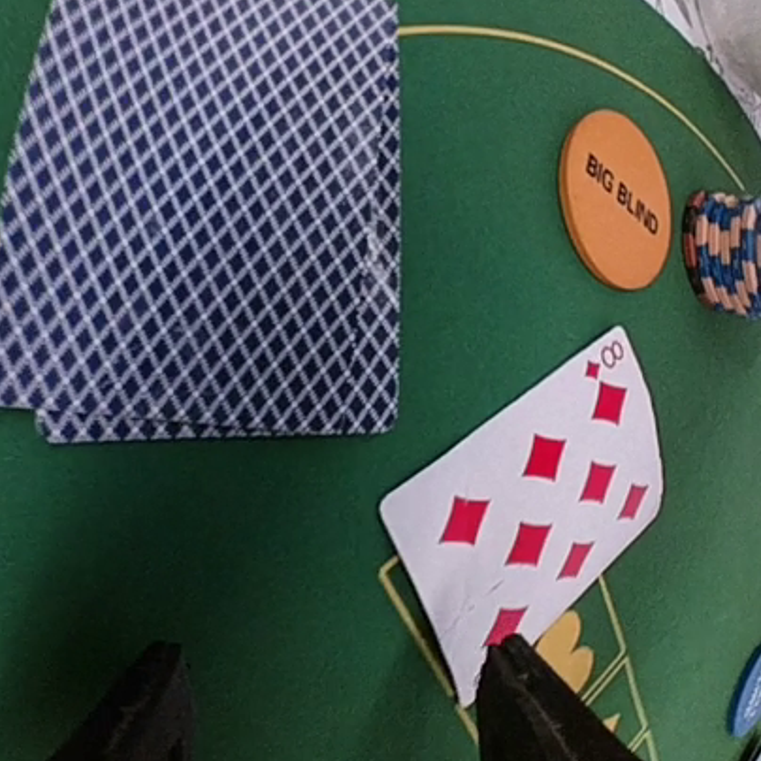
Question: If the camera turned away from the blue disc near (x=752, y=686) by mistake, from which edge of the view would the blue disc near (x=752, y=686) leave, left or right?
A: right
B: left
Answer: A: right

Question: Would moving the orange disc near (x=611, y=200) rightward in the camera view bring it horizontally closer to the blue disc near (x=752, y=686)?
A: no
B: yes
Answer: B: yes

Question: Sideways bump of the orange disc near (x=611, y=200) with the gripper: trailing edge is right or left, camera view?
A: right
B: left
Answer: B: left

